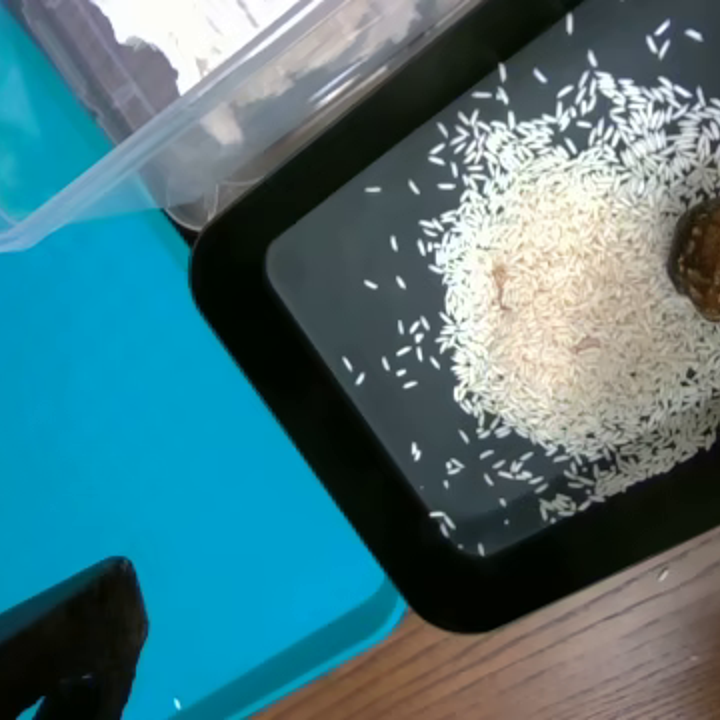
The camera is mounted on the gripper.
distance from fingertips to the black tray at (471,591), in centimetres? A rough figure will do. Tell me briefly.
Approximately 19 centimetres.
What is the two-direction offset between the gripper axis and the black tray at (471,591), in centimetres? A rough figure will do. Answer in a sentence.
It's 1 centimetre to the right and 13 centimetres down.
